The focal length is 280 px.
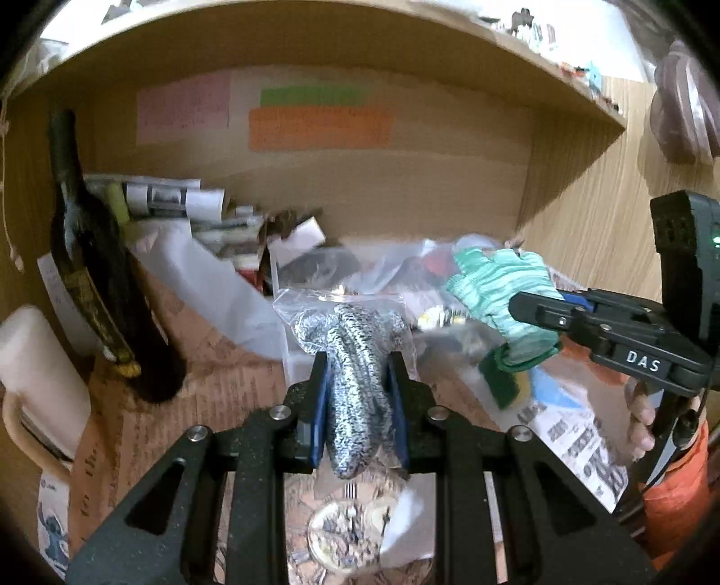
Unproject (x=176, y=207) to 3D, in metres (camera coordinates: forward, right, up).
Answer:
(0.226, -0.185, 0.084)

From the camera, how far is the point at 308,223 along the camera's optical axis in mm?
348

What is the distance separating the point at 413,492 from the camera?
0.538ft

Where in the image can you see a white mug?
(40, 373)

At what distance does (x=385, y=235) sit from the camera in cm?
46.7

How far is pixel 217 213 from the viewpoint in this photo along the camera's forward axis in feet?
0.821

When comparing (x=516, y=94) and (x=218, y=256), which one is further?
(x=516, y=94)

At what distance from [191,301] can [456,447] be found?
0.270 m

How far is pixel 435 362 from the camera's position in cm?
26.0

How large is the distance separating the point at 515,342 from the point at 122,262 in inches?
12.03

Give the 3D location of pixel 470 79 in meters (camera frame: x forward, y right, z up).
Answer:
(0.293, 0.162, 0.309)

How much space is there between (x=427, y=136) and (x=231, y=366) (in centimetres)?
42.7

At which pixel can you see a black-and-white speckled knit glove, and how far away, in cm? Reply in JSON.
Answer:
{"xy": [355, 383], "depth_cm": 10.7}

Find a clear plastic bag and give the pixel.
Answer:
(341,299)

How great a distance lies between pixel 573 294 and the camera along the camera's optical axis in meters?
0.156

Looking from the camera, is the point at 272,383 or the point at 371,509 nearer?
the point at 371,509

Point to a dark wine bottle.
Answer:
(90, 251)

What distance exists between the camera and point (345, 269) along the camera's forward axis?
0.372m

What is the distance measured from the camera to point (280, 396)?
243mm

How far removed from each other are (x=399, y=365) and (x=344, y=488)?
136 millimetres

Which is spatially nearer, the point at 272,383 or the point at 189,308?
the point at 189,308
